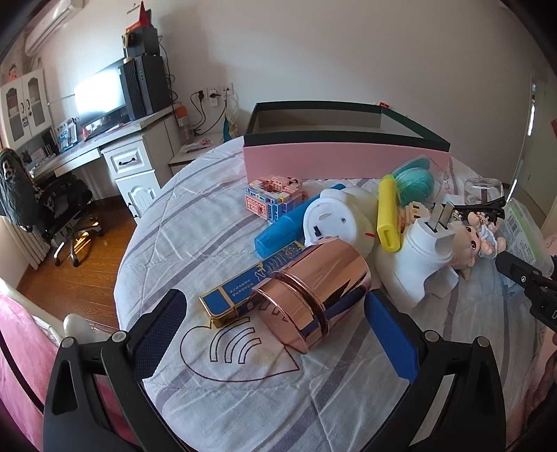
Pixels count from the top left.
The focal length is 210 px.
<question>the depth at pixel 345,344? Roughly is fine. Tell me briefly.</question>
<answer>Looks like 10 cm.</answer>
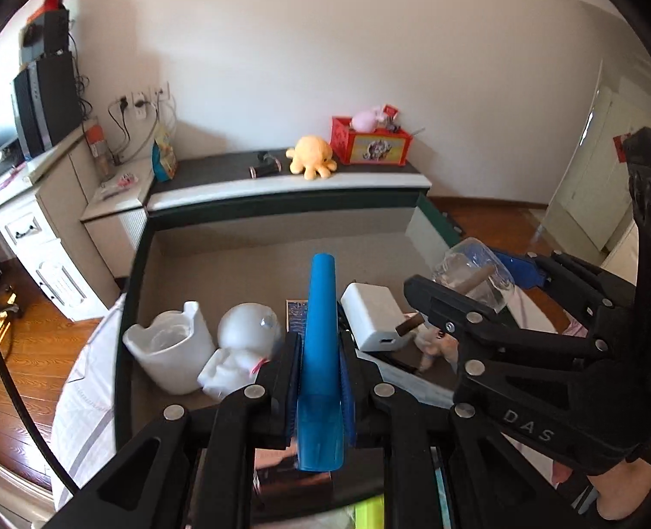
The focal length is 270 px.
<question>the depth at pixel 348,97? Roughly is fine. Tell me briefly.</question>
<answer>Looks like 107 cm.</answer>
